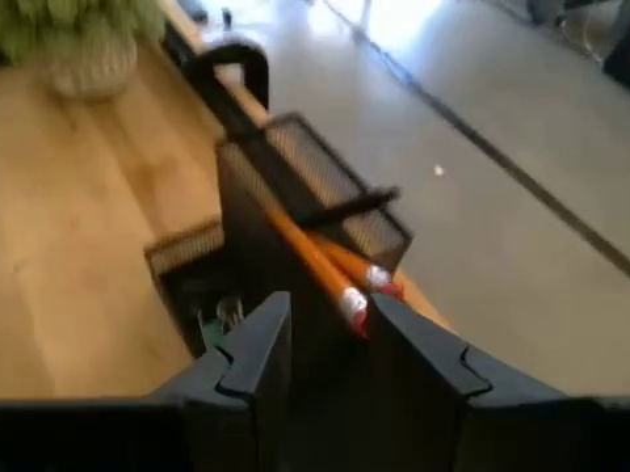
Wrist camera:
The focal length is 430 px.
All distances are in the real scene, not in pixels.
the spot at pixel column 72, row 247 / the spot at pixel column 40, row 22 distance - 17 centimetres
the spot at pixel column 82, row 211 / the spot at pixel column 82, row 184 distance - 3 centimetres
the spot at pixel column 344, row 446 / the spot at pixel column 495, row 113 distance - 198 centimetres
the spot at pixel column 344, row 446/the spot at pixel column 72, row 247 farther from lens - the spot at pixel column 72, row 247
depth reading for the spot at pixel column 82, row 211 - 30 centimetres
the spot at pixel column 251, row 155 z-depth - 22 centimetres
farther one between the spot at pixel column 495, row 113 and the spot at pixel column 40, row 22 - the spot at pixel column 495, row 113
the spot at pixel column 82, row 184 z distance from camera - 32 centimetres
